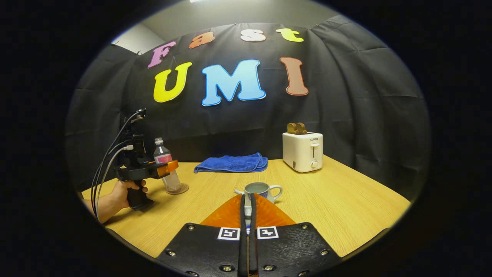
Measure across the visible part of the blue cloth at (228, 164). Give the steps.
Physical span: about 36.0 cm
Opposite edges: (195, 167), (267, 161)
Span in the image = sqrt((267 - 195)^2 + (167 - 161)^2) = 72 px
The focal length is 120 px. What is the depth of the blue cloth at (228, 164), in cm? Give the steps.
Depth = focal length * physical span / span in the image = 120 * 36.0 / 72 = 60.0 cm
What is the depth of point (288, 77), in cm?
60.7
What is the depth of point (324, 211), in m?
0.20
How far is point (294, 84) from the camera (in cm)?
61.5
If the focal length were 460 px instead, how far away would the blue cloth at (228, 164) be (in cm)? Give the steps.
Depth = focal length * physical span / span in the image = 460 * 36.0 / 72 = 230.0 cm
